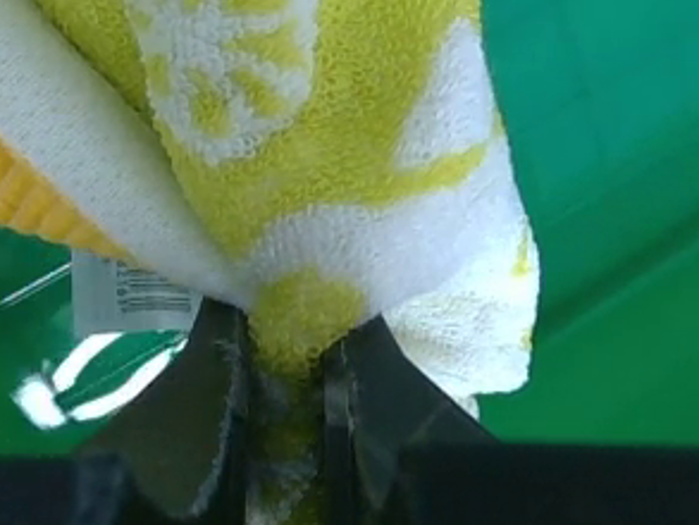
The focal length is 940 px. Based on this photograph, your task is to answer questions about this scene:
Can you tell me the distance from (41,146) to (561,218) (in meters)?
0.148

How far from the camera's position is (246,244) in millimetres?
112

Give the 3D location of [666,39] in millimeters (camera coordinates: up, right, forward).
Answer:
(53, 75, 221)

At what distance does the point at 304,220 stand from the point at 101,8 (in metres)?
0.034

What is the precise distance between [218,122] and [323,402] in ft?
0.110

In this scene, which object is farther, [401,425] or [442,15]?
[442,15]

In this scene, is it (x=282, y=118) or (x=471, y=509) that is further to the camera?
(x=282, y=118)

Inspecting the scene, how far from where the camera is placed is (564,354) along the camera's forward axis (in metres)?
0.234

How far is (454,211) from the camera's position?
11.8cm

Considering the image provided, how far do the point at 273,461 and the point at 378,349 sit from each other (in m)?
0.020

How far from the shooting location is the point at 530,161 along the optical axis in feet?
0.721

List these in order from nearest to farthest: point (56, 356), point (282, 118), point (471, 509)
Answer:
point (471, 509) → point (282, 118) → point (56, 356)

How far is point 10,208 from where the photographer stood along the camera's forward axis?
120 millimetres

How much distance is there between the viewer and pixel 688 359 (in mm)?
221

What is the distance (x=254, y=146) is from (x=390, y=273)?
2.3 cm

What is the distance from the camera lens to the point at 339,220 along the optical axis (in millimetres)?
112

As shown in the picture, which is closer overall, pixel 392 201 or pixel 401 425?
pixel 401 425

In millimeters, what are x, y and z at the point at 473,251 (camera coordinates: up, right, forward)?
(2, 16, 124)

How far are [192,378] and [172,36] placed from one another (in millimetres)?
37

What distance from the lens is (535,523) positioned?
0.110 feet

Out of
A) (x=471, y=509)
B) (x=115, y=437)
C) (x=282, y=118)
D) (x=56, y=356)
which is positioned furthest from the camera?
(x=56, y=356)

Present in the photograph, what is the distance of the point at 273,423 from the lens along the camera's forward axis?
114 millimetres

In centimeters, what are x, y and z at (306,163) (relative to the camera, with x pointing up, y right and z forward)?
(1.2, -0.5, 10.9)
